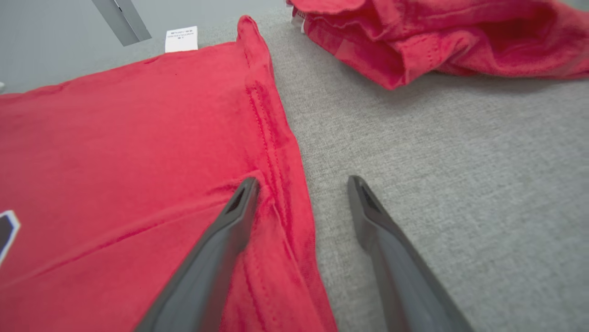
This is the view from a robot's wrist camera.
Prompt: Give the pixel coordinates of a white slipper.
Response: Not found

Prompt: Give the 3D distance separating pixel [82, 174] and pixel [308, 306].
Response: 0.138 metres

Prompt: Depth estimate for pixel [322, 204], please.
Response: 0.096 metres

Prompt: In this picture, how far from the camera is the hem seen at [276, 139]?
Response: 0.118 metres

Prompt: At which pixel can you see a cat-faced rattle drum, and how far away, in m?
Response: Not in the image

